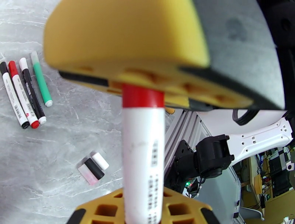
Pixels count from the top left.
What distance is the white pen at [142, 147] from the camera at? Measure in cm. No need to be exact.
roughly 5 centimeters

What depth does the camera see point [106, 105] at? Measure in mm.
roughly 330 millimeters

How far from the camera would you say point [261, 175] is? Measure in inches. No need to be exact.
roughly 61 inches

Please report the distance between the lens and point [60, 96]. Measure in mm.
roughly 260 millimeters

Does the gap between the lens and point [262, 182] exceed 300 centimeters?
nope

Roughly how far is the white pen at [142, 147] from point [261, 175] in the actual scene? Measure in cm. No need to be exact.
roughly 240 centimeters

